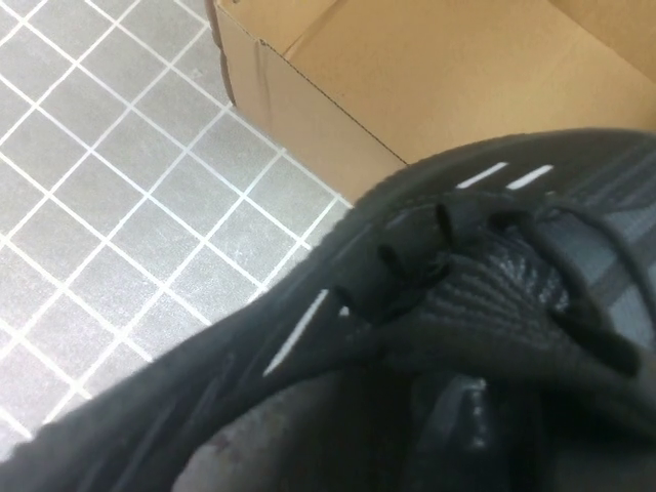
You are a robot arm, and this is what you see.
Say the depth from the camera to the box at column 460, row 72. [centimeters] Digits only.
42.5
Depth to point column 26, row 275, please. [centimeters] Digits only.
39.1
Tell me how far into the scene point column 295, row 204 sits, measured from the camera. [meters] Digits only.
0.408
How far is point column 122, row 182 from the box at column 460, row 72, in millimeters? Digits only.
240
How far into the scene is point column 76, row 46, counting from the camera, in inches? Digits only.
16.6
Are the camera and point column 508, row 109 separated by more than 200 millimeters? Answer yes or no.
yes
